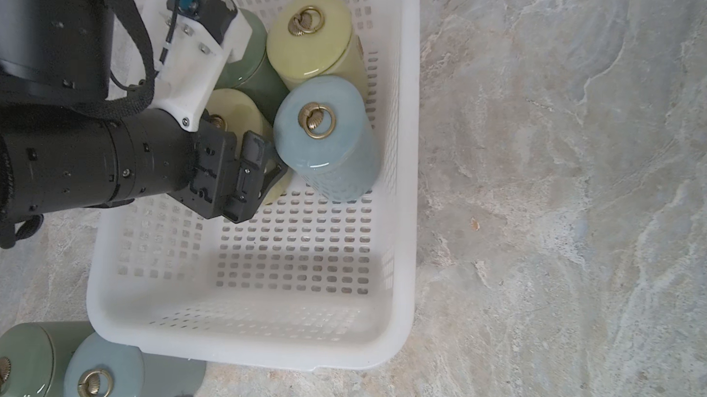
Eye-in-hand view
Prompt: Toward the yellow canister at 313,42 in the image: is the white basket at 288,288 moved up or down?
Response: up

Prompt: On screen, relative to the yellow canister at 313,42, is the blue canister at 323,132 up or down?
Response: down

Prompt: Robot gripper fingers open to 20 centimetres: is the blue canister at 323,132 too wide to fit between them?
Response: nope

